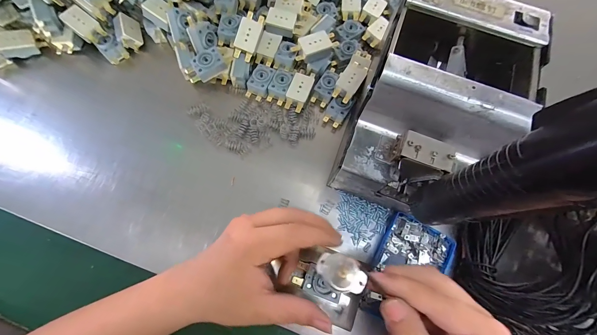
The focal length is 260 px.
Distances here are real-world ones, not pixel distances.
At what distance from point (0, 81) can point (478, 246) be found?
60.7 centimetres

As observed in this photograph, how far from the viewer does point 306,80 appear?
33.7 cm

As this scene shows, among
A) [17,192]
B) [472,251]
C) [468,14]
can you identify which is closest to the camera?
[468,14]

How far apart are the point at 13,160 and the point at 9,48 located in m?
0.151

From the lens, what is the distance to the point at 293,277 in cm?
26.0

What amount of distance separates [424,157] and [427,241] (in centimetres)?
12.0

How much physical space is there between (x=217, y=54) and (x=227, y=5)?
0.078 metres

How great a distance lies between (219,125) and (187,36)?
0.408ft

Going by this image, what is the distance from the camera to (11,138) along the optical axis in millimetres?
316

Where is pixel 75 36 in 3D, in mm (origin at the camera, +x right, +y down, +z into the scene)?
(-297, -175, 352)

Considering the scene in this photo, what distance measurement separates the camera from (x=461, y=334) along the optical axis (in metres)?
0.168

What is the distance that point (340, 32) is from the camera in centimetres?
37.0

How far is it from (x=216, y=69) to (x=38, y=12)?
0.768 feet

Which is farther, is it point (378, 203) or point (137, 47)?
point (137, 47)

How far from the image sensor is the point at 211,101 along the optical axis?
14.22 inches

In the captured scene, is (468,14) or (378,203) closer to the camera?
(468,14)

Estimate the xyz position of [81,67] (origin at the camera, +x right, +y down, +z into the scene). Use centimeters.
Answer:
(-29.8, -13.8, 36.2)

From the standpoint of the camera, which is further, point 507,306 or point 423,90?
point 507,306

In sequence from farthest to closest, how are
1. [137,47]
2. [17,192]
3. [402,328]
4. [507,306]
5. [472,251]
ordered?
[137,47] > [17,192] > [472,251] > [507,306] > [402,328]

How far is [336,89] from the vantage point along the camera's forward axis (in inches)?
12.82

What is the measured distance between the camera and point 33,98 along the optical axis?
33.7 centimetres

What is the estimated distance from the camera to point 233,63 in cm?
33.9

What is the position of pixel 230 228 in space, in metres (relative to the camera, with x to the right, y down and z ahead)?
(-0.055, 0.050, 0.214)
